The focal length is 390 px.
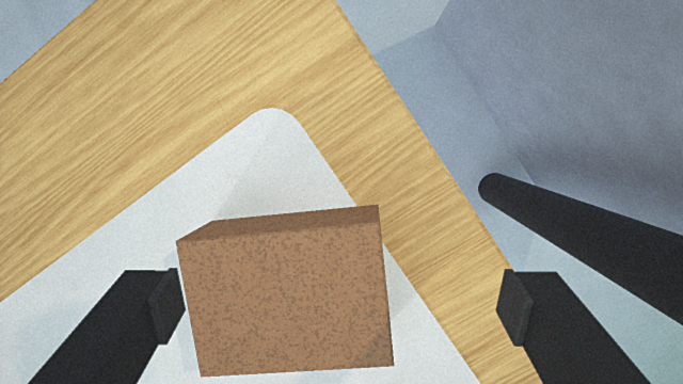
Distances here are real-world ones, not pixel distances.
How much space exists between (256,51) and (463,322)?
0.167 meters

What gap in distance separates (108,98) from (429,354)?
0.678 ft

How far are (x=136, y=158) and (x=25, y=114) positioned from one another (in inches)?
2.41

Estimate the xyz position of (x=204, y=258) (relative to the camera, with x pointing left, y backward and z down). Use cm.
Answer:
(5.6, -15.8, 2.7)

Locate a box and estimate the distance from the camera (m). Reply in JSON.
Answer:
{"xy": [288, 292], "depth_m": 0.157}

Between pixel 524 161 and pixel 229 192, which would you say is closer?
pixel 229 192

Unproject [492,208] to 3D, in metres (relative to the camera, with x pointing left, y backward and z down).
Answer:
(-0.438, -1.119, 0.048)

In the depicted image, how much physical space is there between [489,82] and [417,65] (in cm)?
22.3

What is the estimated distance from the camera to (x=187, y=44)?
7.23 inches

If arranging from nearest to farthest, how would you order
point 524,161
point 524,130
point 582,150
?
point 582,150, point 524,130, point 524,161

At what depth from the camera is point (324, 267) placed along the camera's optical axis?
0.154 m

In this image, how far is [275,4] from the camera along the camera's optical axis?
0.583 ft

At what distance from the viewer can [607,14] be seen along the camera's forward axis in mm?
440

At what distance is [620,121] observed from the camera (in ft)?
1.779

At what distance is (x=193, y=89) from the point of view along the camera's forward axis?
0.187m

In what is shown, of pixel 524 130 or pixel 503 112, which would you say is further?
pixel 503 112

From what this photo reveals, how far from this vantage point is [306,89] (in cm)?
18.2

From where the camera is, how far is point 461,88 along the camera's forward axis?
1.073 meters
